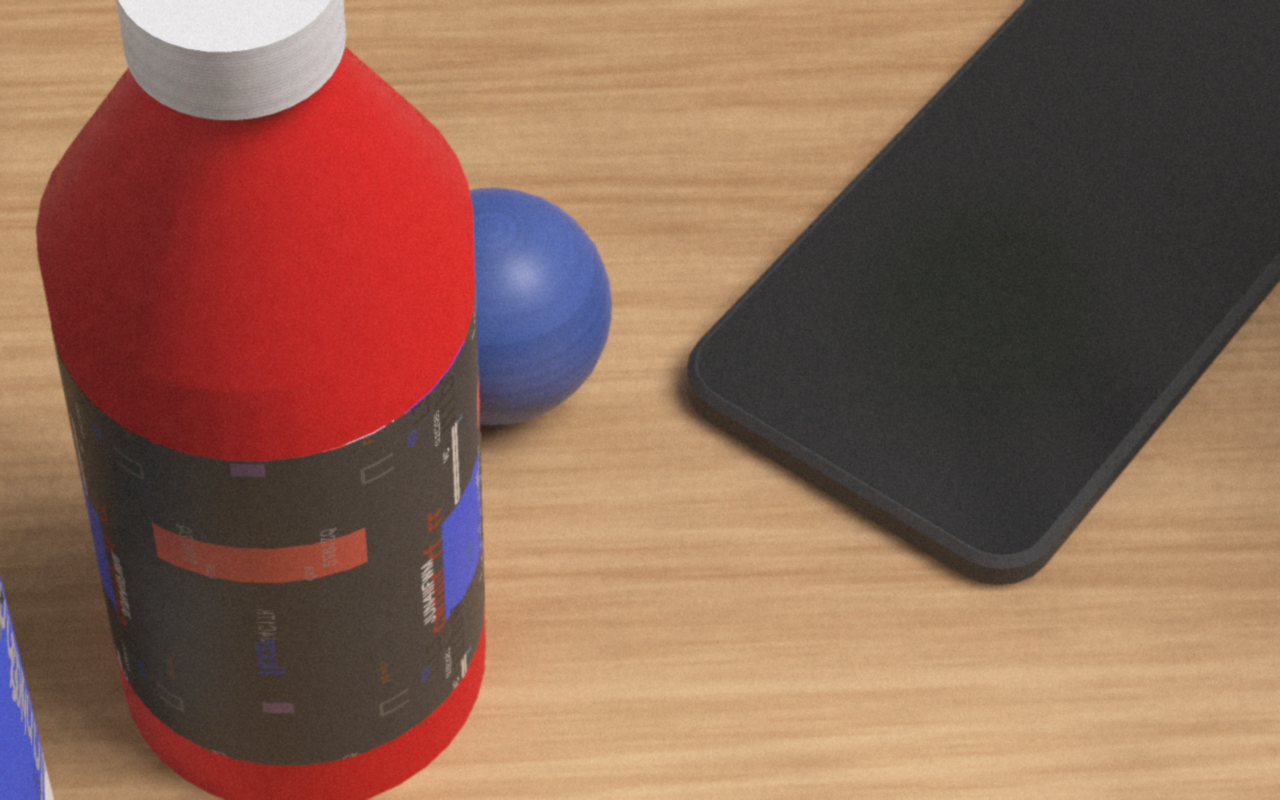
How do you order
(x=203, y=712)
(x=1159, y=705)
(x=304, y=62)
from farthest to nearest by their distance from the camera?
(x=1159, y=705) > (x=203, y=712) > (x=304, y=62)

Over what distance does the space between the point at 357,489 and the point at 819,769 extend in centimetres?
11.4

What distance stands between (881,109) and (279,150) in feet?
0.75

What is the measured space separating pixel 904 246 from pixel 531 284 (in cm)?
8.4

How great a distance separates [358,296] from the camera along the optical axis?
1.447ft

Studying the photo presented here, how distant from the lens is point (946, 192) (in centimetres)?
60.9

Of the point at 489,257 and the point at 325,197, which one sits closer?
the point at 325,197

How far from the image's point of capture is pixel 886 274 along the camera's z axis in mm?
596

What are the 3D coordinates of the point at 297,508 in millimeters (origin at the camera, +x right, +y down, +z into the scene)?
(-50, 16, 464)

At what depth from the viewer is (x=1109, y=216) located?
606mm

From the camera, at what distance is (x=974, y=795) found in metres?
0.54

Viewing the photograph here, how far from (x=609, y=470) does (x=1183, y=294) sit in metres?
0.11

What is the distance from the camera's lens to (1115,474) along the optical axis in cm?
57.3

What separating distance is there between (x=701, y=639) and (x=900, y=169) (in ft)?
0.36

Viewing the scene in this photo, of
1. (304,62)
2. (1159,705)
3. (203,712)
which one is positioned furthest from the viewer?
(1159,705)

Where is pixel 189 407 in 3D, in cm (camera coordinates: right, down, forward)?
(-6.3, 0.1, 44.5)

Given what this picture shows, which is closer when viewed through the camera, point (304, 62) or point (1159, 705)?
point (304, 62)

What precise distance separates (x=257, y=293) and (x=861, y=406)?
170 millimetres

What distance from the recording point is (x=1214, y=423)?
23.09 inches

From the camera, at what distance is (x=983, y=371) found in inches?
22.92

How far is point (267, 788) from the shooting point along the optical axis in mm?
526

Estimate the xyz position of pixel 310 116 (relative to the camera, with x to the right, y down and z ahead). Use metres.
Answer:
(-0.045, -0.038, 0.430)
